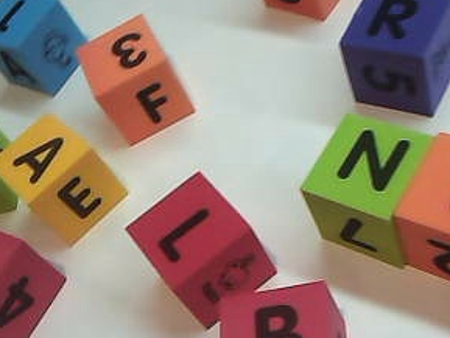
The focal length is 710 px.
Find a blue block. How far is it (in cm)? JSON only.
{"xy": [30, 38], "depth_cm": 49.1}
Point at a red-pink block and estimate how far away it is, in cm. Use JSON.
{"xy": [282, 335], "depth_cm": 31.2}
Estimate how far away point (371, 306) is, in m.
0.362
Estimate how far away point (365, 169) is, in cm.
34.5
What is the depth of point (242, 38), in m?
0.494
